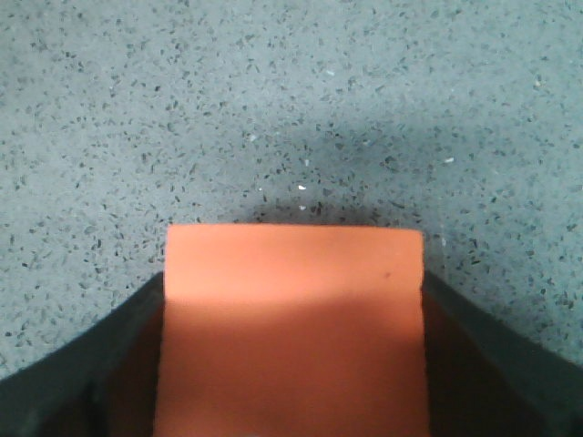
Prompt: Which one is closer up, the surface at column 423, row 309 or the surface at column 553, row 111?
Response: The surface at column 423, row 309.

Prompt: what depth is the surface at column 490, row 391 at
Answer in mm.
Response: 74 millimetres.

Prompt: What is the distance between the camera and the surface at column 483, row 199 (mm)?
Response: 171 millimetres.

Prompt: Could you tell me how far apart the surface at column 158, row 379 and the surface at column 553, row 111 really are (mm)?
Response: 174 millimetres.

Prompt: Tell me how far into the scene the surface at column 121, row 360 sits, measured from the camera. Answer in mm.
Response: 78 millimetres.

